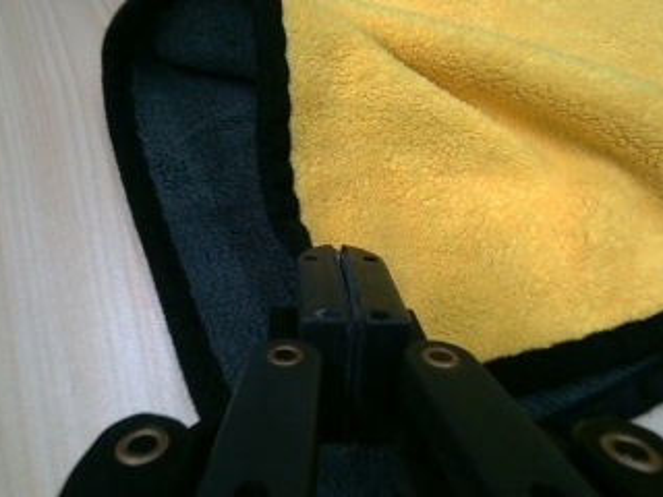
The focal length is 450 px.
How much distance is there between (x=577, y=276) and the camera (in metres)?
0.117

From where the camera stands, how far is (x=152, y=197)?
0.149 m

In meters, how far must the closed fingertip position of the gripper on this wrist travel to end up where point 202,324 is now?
0.035

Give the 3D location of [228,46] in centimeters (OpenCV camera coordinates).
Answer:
(-4.0, -7.8, 17.0)

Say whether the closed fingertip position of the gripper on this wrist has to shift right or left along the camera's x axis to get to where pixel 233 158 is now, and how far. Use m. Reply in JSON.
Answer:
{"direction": "left", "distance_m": 0.033}

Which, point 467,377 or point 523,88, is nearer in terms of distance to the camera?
point 467,377

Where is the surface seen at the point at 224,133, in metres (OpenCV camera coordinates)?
(-0.039, -0.042, 0.161)

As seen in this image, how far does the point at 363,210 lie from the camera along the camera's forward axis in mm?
136

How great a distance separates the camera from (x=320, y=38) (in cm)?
15.2

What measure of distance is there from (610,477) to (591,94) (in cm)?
12.7

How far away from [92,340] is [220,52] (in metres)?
0.114

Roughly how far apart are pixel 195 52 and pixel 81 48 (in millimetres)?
58

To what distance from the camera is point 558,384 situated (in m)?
0.101

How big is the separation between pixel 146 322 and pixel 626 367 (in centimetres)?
12.1

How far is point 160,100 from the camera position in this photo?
0.559 ft

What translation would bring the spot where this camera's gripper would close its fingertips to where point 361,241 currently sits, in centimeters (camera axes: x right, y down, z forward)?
(1.0, -0.8, 1.6)

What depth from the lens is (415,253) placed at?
0.409ft

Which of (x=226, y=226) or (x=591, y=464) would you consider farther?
(x=226, y=226)

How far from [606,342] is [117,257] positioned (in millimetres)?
135

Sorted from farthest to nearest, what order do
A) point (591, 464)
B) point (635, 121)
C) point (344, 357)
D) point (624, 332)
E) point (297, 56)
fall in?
1. point (297, 56)
2. point (635, 121)
3. point (624, 332)
4. point (344, 357)
5. point (591, 464)

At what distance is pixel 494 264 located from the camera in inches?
4.71

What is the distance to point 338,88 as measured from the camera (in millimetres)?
148

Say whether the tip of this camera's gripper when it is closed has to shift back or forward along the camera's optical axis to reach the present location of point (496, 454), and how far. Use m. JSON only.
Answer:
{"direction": "back", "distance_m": 0.061}

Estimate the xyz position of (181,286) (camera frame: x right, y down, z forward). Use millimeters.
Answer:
(-44, 11, 128)

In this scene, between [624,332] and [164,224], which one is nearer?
[624,332]

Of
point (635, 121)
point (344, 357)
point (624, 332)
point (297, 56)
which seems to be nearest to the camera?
point (344, 357)

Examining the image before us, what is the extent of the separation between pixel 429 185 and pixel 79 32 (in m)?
0.170
